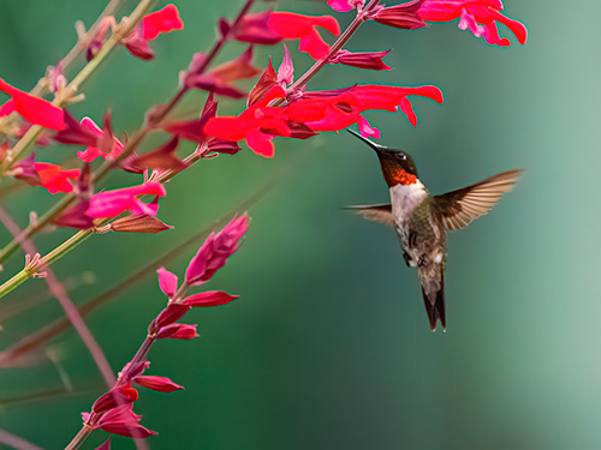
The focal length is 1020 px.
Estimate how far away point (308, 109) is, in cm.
41.5
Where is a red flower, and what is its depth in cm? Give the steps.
Pixel: (253, 125)
Opposite edges: (206, 133), (284, 117)
Size in the image = √((284 − 206)² + (133 − 117)²) = 80 px
True size ≈ 3.1 cm
Depth = focal length × true size / size in the image = 1020 × 3.1 / 80 = 39.5 cm
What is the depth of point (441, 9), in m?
0.446
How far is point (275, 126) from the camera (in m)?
0.403
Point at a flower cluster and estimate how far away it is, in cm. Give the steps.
Pixel: (164, 329)
Opposite edges: (106, 430), (245, 214)
Size in the image = √((245 − 106)² + (430 − 214)²) = 257 px
True size ≈ 9.8 cm
Depth = focal length × true size / size in the image = 1020 × 9.8 / 257 = 38.9 cm
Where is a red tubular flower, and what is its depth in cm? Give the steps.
Pixel: (394, 97)
Opposite edges: (352, 91), (442, 99)
Size in the image = √((442 − 352)² + (99 − 91)²) = 90 px
True size ≈ 4.0 cm
Depth = focal length × true size / size in the image = 1020 × 4.0 / 90 = 45.3 cm
